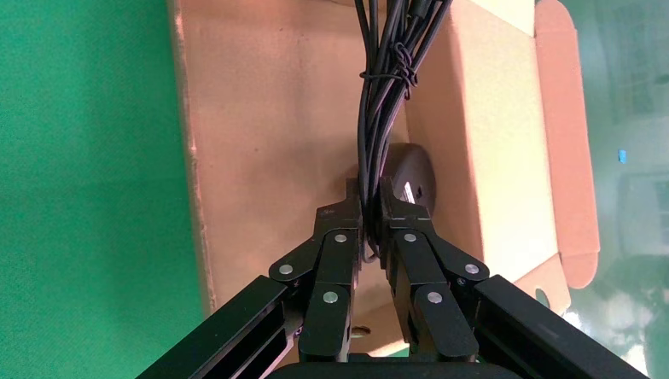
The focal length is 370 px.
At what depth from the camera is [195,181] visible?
20.0 centimetres

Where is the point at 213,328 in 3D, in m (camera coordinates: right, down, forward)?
(-0.026, 0.030, 0.081)

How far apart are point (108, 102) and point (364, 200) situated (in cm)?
14.2

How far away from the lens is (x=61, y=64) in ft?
0.593

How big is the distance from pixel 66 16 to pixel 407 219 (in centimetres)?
19.0

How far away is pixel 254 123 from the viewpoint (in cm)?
22.1

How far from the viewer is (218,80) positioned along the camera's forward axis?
21.0cm

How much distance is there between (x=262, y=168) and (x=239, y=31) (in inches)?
3.17

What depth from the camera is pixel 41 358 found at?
171 millimetres

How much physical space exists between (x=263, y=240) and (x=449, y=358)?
0.529 ft

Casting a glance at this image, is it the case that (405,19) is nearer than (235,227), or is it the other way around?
(405,19)

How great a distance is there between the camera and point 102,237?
0.609 feet

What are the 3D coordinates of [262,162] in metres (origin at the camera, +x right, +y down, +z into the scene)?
(-0.043, -0.016, 0.222)

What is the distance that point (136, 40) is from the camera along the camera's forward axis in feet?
0.648

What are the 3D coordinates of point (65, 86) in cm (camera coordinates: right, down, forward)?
(-12.9, -4.9, 18.1)

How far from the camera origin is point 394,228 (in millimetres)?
120

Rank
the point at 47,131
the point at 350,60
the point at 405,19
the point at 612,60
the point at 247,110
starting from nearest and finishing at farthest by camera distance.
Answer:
the point at 405,19, the point at 47,131, the point at 247,110, the point at 350,60, the point at 612,60

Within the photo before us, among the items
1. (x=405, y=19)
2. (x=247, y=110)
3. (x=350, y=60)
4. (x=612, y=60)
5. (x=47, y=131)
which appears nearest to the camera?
(x=405, y=19)

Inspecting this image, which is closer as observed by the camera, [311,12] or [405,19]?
[405,19]

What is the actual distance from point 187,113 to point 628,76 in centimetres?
58.1

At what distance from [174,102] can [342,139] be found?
0.105 metres

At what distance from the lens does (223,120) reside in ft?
0.694

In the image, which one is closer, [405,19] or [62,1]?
[405,19]
